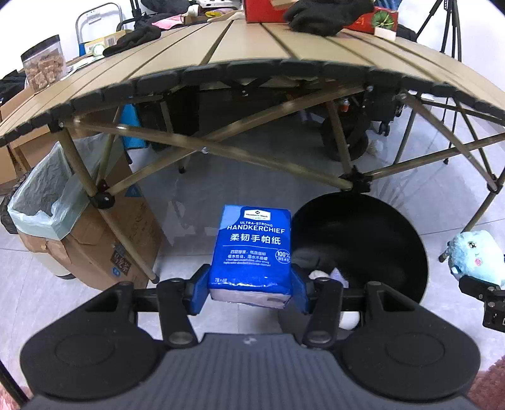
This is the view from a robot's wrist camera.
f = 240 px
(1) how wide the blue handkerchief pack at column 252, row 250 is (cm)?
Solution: From the image, the width of the blue handkerchief pack at column 252, row 250 is estimated at 4.9 cm.
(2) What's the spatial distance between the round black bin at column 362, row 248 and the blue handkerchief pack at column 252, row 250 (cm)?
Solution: A straight line from the round black bin at column 362, row 248 to the blue handkerchief pack at column 252, row 250 would be 33.5 cm long.
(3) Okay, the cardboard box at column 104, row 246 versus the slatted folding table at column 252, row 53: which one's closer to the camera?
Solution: The nearer to the camera, of the cardboard box at column 104, row 246 and the slatted folding table at column 252, row 53, is the slatted folding table.
